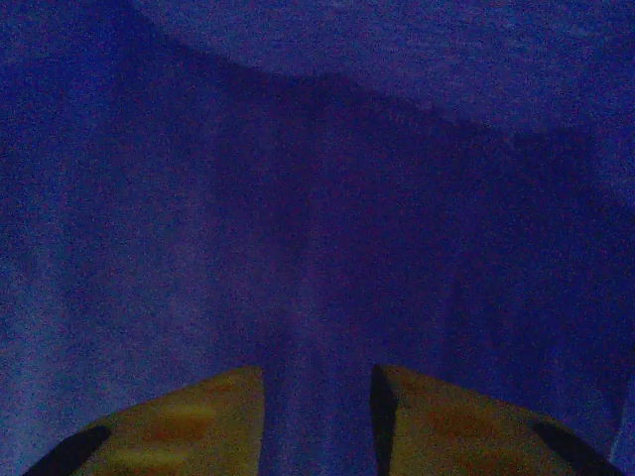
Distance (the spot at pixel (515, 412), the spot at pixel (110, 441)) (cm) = 7
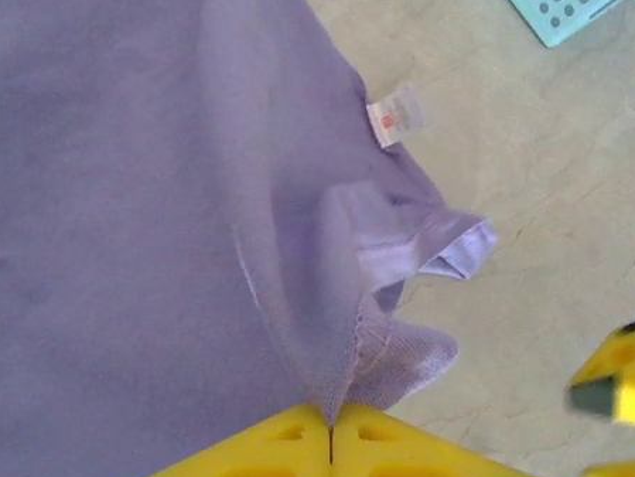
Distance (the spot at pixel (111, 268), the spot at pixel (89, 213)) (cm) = 3
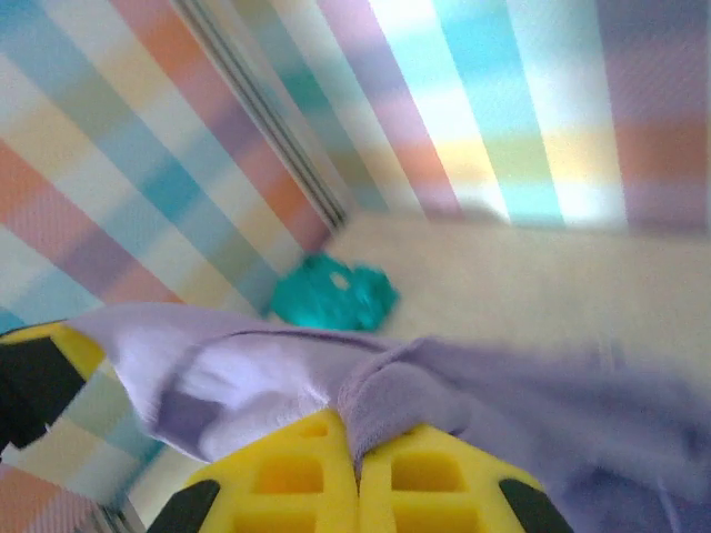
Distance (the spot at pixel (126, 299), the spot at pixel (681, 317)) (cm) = 80
